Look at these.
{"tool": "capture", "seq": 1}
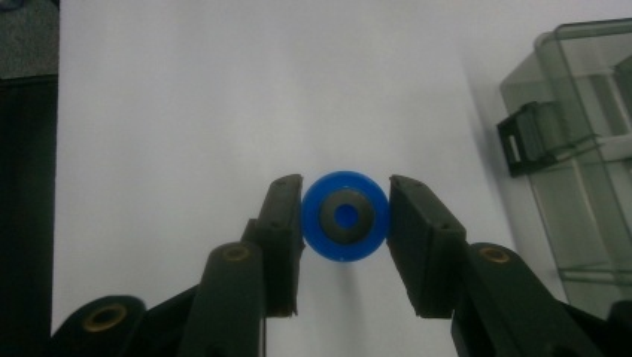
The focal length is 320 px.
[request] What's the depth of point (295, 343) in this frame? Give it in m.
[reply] Looks like 0.130 m.
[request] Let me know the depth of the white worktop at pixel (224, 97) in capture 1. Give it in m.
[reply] Approximately 0.155 m.
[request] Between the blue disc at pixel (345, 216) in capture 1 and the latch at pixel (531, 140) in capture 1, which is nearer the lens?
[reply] The closer one is the blue disc.
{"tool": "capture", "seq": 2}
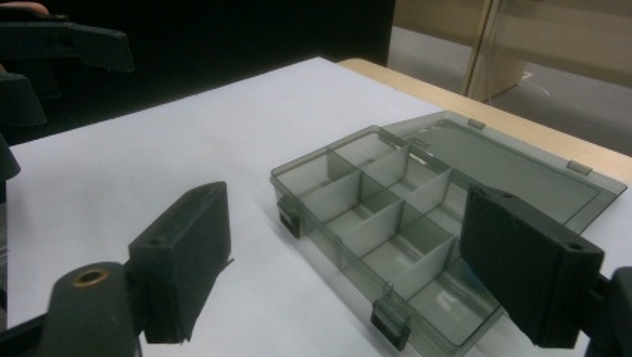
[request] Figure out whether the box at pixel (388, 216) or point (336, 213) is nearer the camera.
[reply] The closer one is the box at pixel (388, 216).
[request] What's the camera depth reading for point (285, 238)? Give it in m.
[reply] About 0.278 m from the camera.
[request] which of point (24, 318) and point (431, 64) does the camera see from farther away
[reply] It would be point (431, 64).
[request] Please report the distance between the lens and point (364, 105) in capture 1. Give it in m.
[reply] The depth is 0.157 m.
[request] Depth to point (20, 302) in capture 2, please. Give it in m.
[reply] About 0.240 m.
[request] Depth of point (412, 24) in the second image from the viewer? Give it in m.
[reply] Somewhere near 1.891 m.
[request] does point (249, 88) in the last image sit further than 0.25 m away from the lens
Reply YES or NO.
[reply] YES.
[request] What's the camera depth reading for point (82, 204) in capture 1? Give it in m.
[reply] 0.140 m.
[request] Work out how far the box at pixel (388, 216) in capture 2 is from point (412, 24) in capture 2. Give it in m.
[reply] Roughly 1.961 m.
